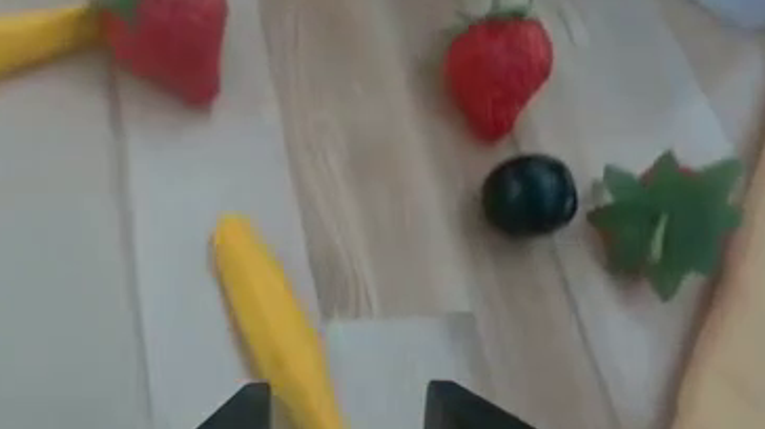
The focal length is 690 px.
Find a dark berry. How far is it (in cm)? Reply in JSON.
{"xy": [532, 192], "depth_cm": 18.4}
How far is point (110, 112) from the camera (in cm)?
17.8
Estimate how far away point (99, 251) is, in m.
0.161
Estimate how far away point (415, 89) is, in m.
0.214
